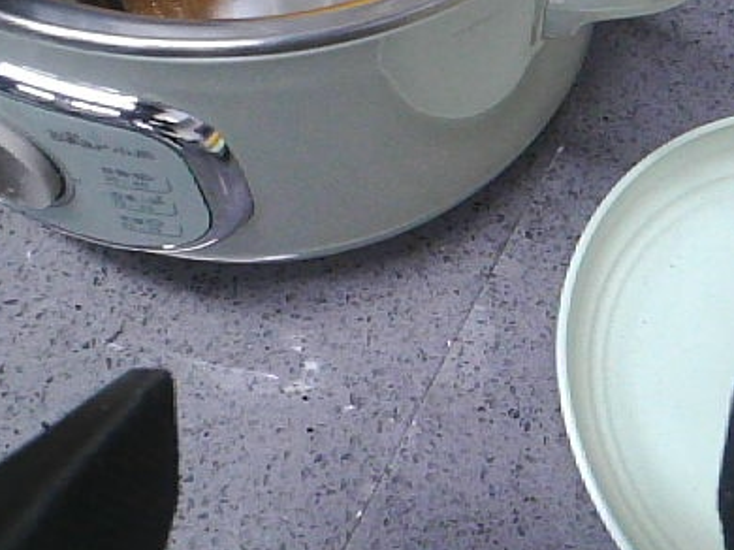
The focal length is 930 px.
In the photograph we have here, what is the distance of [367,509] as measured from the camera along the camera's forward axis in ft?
0.999

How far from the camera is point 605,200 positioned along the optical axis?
313 mm

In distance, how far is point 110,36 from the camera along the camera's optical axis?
8.38 inches

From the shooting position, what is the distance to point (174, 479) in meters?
0.119

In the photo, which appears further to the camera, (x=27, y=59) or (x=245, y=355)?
(x=245, y=355)

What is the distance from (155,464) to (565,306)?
0.207 m

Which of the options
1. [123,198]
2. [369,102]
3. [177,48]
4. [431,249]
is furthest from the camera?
[431,249]

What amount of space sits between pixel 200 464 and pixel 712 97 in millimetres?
239

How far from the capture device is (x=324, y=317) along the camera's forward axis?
0.329m

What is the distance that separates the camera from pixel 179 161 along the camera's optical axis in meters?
0.238

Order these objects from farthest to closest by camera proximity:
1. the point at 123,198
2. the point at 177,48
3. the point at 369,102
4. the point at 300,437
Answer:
the point at 300,437
the point at 123,198
the point at 369,102
the point at 177,48

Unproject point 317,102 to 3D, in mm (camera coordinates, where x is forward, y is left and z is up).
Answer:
(231, 12, 43)

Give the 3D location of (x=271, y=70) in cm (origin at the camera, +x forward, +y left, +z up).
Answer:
(21.8, 2.2, 4.8)

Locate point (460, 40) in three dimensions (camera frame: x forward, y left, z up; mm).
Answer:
(229, -23, 59)

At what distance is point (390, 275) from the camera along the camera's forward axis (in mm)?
335

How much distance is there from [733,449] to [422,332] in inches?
8.48

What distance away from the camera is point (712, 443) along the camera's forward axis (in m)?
0.303

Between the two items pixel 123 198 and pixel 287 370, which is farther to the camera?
pixel 287 370

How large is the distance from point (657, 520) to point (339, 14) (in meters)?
0.183

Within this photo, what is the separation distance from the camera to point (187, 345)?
32.6cm

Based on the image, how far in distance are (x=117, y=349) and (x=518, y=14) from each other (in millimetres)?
177

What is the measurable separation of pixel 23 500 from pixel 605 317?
25.0cm
